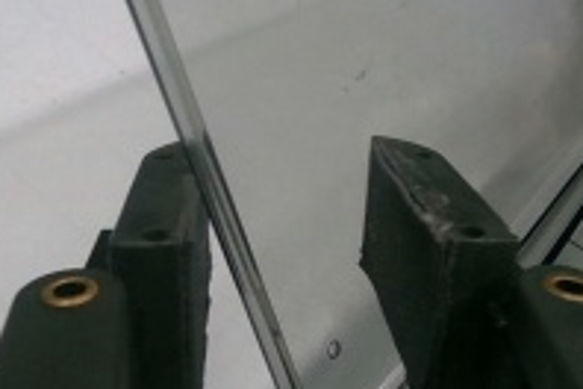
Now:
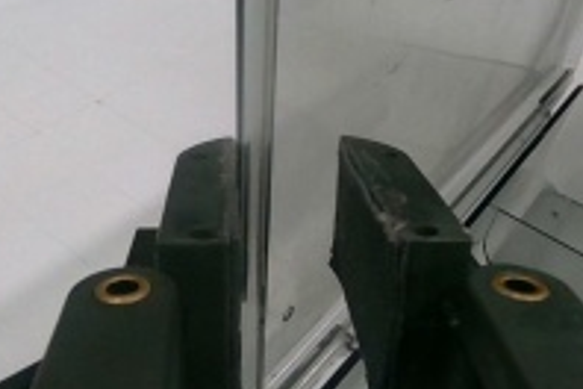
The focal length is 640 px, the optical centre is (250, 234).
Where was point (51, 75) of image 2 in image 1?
[70, 36]
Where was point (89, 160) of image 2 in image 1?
[112, 137]
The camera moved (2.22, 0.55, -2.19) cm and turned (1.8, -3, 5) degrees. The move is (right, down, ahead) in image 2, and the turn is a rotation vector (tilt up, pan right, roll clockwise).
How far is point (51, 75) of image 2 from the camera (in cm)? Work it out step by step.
In image 1: (70, 36)
Lens distortion: small
With the camera's turn undone = (70, 36) rotated by (-1.8, 3, -5) degrees = (92, 75)
Parallax in x = 92 - 51 = 41 px
Pixels from centre = 92 - 250 = -158 px
Depth = (focal length * move right - pixels from centre * move ahead) / parallax = (640 * 2.22 - (-158) * (-2.19)) / 41 = (1420.8 - 346.02) / 41 = 1074.78 / 41 = 26.2 cm
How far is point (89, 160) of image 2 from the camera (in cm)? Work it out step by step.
In image 1: (112, 137)
Lens distortion: small
With the camera's turn undone = (112, 137) rotated by (-1.8, 3, -5) degrees = (140, 169)
Parallax in x = 140 - 89 = 51 px
Pixels from centre = 140 - 250 = -110 px
Depth = (focal length * move right - pixels from centre * move ahead) / parallax = (640 * 2.22 - (-110) * (-2.19)) / 51 = (1420.8 - 240.9) / 51 = 1179.9 / 51 = 23.1 cm
